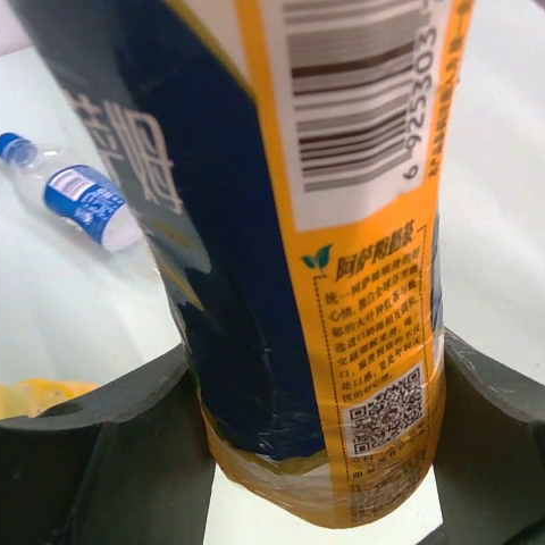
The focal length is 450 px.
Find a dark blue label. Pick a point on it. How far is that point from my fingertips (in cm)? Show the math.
Where the fingertips would meet: pixel (326, 328), depth: about 14.9 cm
Dark blue label: pixel (80, 193), depth: about 40.8 cm
Forward = object depth - fingertip depth = 40.8 - 14.9 = 25.9 cm
Right of the fingertips: about -23.2 cm
Down from the fingertips: about -9.4 cm
Total distance = sqrt(forward^2 + right^2 + down^2) = sqrt(25.9^2 + (-23.2)^2 + (-9.4)^2) = 36.0 cm
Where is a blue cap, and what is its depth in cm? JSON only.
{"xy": [6, 139], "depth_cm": 44.5}
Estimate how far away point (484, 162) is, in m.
0.530
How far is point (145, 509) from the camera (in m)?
0.080
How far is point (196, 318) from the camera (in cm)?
7.7
